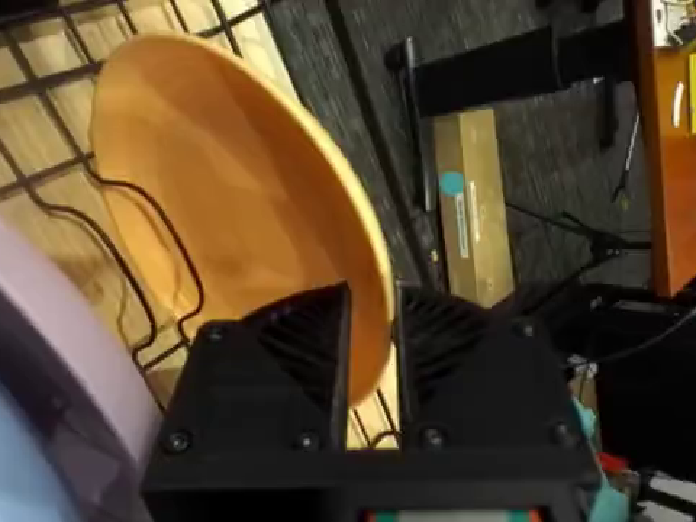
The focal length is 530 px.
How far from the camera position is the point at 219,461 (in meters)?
0.116

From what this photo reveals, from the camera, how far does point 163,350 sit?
0.294 metres

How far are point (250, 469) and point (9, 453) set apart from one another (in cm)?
5.5

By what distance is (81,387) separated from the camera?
0.125m

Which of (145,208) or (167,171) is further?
(145,208)

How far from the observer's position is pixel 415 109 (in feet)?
5.129

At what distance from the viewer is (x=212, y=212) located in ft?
0.759

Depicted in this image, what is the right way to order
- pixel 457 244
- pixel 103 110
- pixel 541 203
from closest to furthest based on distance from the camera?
pixel 103 110
pixel 457 244
pixel 541 203

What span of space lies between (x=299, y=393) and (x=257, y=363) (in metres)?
0.018

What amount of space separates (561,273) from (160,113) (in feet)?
7.826

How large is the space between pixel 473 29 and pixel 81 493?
1.999m

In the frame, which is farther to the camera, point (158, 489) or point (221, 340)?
point (221, 340)

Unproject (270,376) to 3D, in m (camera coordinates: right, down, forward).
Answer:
(-0.021, 0.031, 0.145)

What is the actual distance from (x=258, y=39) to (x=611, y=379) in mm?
2123

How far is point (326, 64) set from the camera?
145.1 centimetres

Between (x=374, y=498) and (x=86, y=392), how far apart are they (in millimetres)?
70

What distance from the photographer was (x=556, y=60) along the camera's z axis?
1197mm

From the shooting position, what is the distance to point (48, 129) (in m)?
0.262

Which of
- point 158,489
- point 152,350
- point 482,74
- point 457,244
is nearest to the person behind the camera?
point 158,489

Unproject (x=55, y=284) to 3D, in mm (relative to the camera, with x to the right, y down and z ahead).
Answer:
(-72, 6, 133)

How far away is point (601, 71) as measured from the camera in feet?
3.768

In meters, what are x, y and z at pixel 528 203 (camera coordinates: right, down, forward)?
(0.739, -0.235, 2.145)

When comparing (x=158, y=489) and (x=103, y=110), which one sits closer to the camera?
(x=158, y=489)
